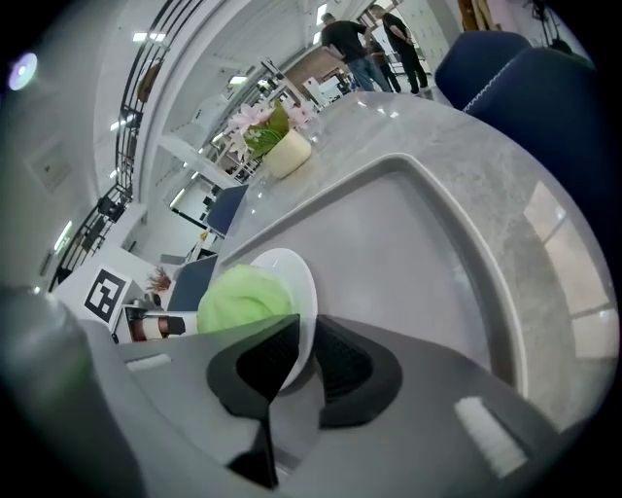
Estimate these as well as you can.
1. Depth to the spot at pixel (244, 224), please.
41.5 cm
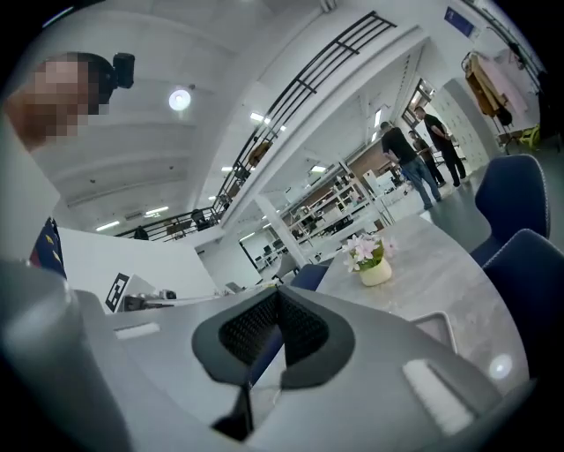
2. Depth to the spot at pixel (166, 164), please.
371.3 cm
